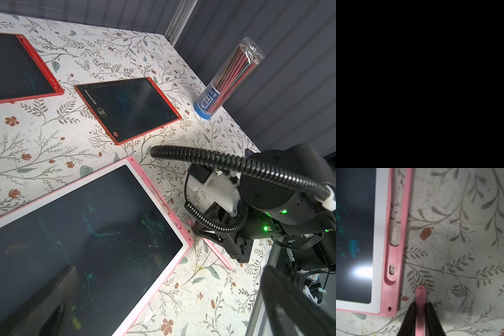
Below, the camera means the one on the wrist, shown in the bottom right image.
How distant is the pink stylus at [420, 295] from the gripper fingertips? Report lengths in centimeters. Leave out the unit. 1.5
